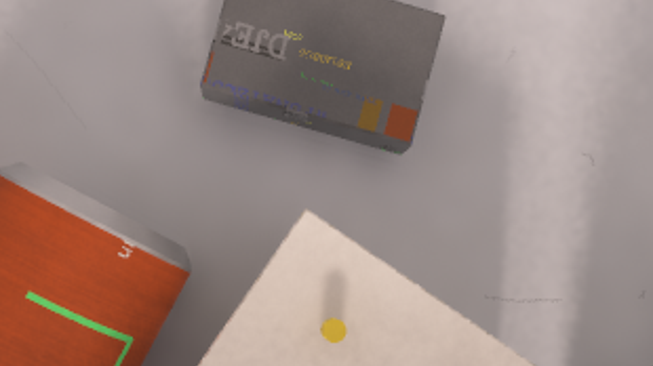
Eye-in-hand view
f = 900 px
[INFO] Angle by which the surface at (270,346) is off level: 0°
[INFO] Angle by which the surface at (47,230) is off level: 8°
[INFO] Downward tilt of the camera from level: 82°
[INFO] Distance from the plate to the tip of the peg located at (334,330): 0.7 cm
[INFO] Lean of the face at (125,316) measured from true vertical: 42°
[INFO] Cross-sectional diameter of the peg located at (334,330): 0.5 cm
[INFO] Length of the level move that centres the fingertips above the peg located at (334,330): 2.3 cm
